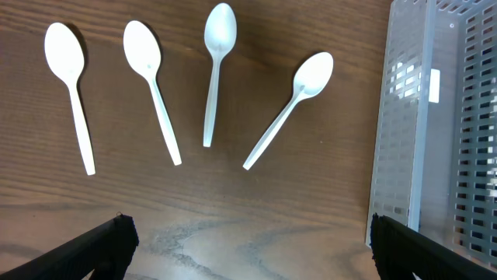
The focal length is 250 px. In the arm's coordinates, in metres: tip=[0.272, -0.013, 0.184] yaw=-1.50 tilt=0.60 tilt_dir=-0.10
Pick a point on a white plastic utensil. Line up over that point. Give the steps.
White plastic utensil: at (63, 47)
Spot straight below the gripper: (229, 192)
Gap right in the image ≈ -0.188 m
Gap up in the image ≈ 0.159 m
Image right, in the arm's axes = (cos(yaw), sin(yaw)) = (cos(-1.50), sin(-1.50)) = (0.071, -0.997)
Image up, in the arm's axes = (-sin(yaw), cos(yaw)) = (0.997, 0.071)
Move = gap right × image right + gap up × image up = -0.188 × (0.071, -0.997) + 0.159 × (0.997, 0.071) = (0.145, 0.199) m
Goal = tip + move = (0.272, -0.013) + (0.145, 0.199) = (0.417, 0.186) m
Length of the move = √(0.145² + 0.199²) = 0.246 m
Lined up before moving (within 0.02 m)? 0.246 ≥ 0.02, so no
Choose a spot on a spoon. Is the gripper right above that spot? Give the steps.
Spoon: at (313, 74)
Spot straight below the gripper: (229, 192)
Gap right in the image ≈ 0.097 m
Gap up in the image ≈ 0.141 m
Image right, in the arm's axes = (cos(yaw), sin(yaw)) = (cos(-1.50), sin(-1.50)) = (0.071, -0.997)
Image up, in the arm's axes = (-sin(yaw), cos(yaw)) = (0.997, 0.071)
Move = gap right × image right + gap up × image up = 0.097 × (0.071, -0.997) + 0.141 × (0.997, 0.071) = (0.147, -0.087) m
Goal = tip + move = (0.272, -0.013) + (0.147, -0.087) = (0.419, -0.100) m
Length of the move = √(0.147² + (-0.087)²) = 0.171 m
Lined up (within 0.02 m)? 0.171 ≥ 0.02, so no
